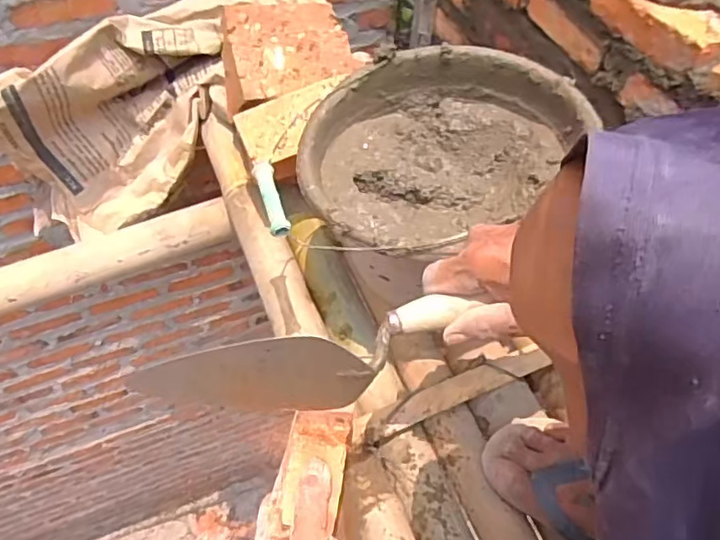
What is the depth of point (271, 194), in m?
0.508
